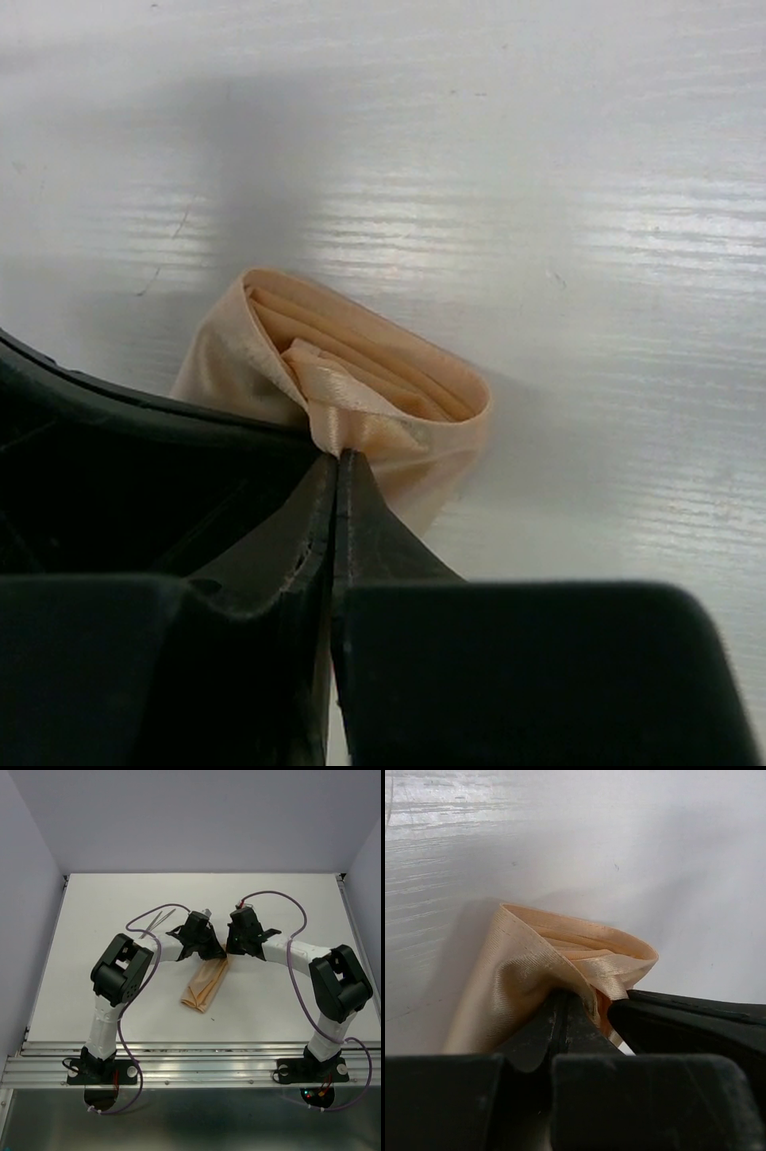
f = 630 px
<question>Please report the left/right offset of the facing lip @ (329, 421) from the gripper.</question>
<answer>left: 0.3 cm</answer>
<question>How far ahead, along the approach direction, is the facing lip @ (329, 421) from the gripper fingers?</question>
<answer>1.1 cm</answer>
